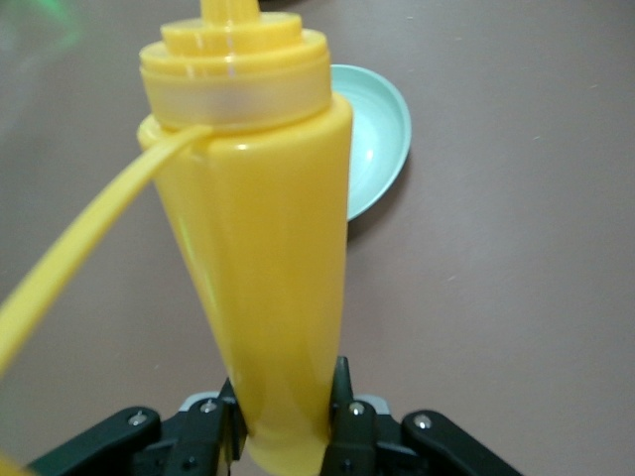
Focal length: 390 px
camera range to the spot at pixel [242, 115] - 64 mm.
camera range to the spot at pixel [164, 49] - 66 mm.
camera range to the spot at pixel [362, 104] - 392 mm.
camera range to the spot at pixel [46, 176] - 511 mm.
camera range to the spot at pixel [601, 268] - 282 mm.
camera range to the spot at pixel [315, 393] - 113 mm.
